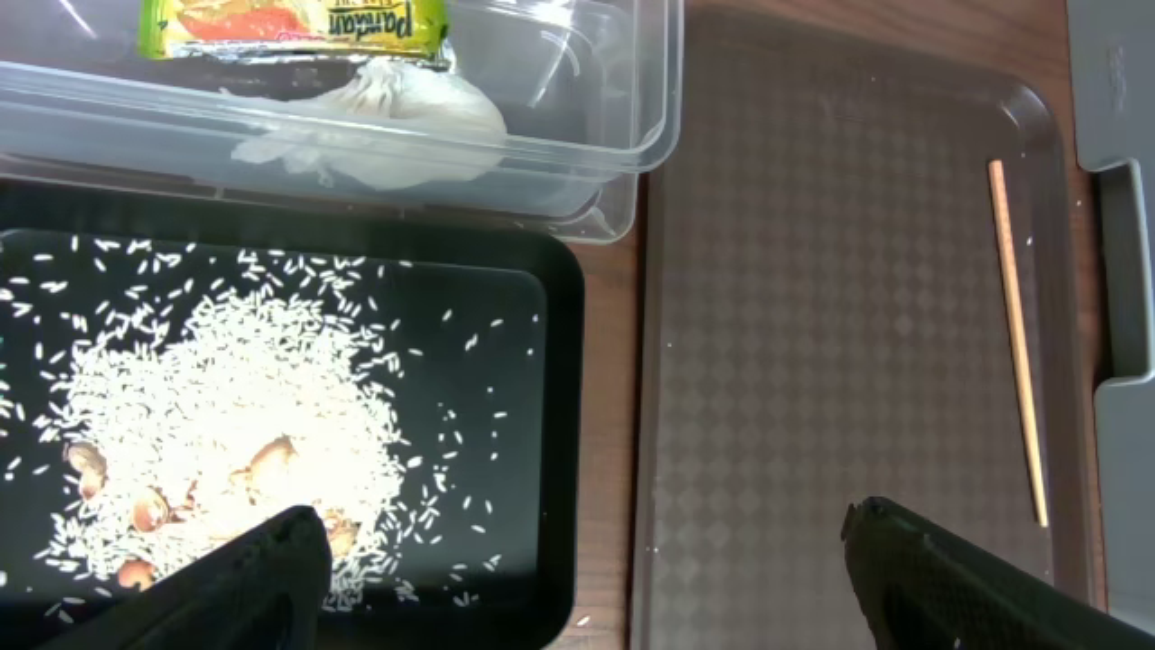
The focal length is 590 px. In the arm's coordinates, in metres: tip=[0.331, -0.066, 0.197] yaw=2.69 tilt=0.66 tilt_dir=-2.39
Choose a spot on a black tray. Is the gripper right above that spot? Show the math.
Black tray: pixel (488, 273)
Spot straight below the gripper: (468, 454)
Error right in the image ≈ 0.006 m
Error up in the image ≈ 0.092 m
Image right, in the arm's axes = (cos(yaw), sin(yaw)) = (cos(2.69), sin(2.69)) = (-0.900, 0.436)
Image up, in the arm's axes = (-sin(yaw), cos(yaw)) = (-0.436, -0.900)
Move = error right × image right + error up × image up = 0.006 × (-0.900, 0.436) + 0.092 × (-0.436, -0.900) = (-0.046, -0.080) m
New position = tip + move = (0.331, -0.066) + (-0.046, -0.080) = (0.285, -0.146) m
Length of the move = √((-0.046)² + (-0.080)²) = 0.092 m
Lined up (within 0.02 m)? 0.092 ≥ 0.02, so no
